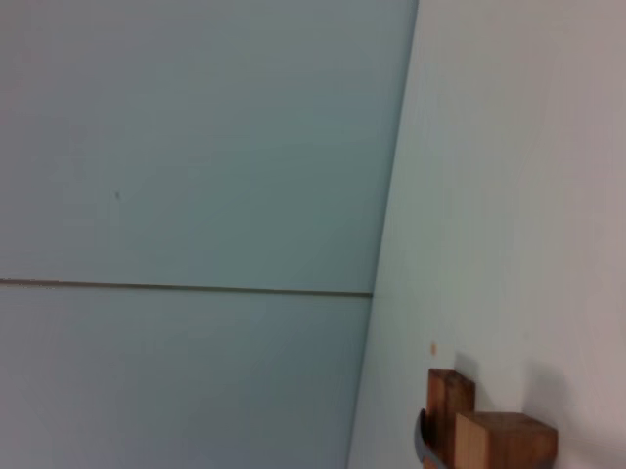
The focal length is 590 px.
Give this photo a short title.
Wooden blocks beside pale panels

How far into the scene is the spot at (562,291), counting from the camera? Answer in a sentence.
The camera sees the spot at (562,291) at a depth of 23.6 centimetres.

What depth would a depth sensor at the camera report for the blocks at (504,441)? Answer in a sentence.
The blocks at (504,441) sits 22.1 centimetres from the camera.

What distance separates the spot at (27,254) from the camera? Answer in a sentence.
The z-distance from the camera to the spot at (27,254) is 46.9 centimetres.

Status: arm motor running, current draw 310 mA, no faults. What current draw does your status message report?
The reported current draw is 310 mA.

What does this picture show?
It shows brown wooden blocks at the bottom edge of a plain white surface, next to pale blue-grey panels.

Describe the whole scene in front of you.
Pale blue-grey panels with a thin dark seam between them fill the left side, and a plain white surface fills the right. Near the bottom, brown wooden blocks cast soft shadows on the white surface, with part of a grey curved object beside them.

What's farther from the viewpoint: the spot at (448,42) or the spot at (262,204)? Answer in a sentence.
Of the spot at (448,42) and the spot at (262,204), the more remote from the camera is the spot at (262,204).

